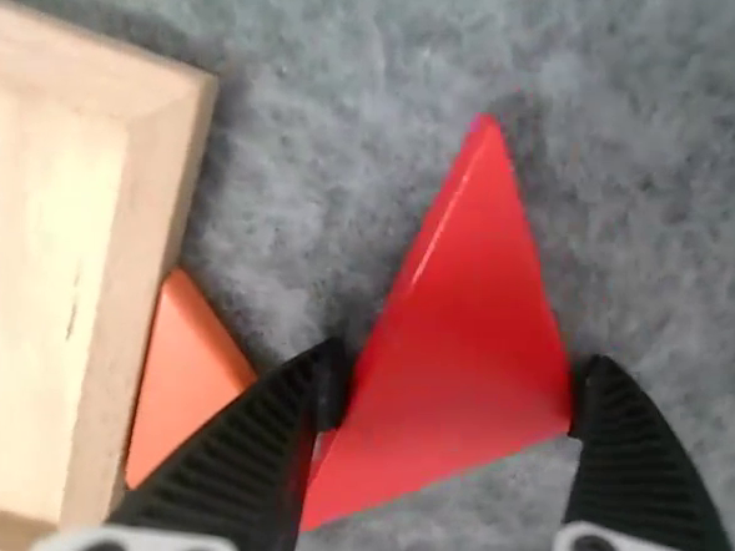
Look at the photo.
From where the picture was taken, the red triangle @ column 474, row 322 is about 4.1 inches away.
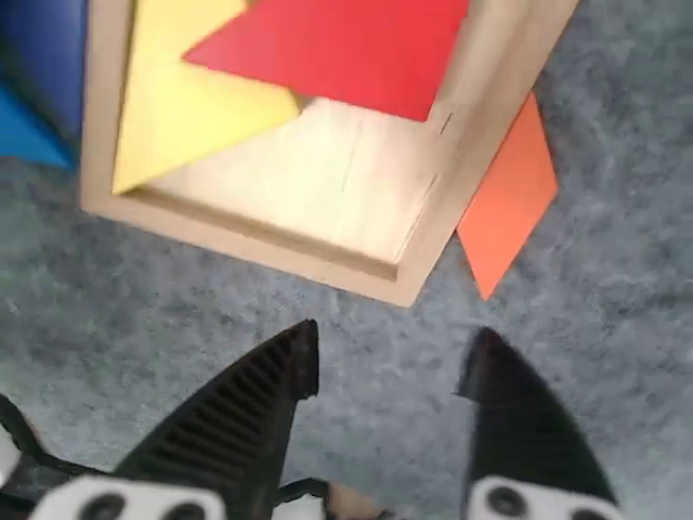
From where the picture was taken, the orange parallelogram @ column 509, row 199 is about 6.6 inches away.
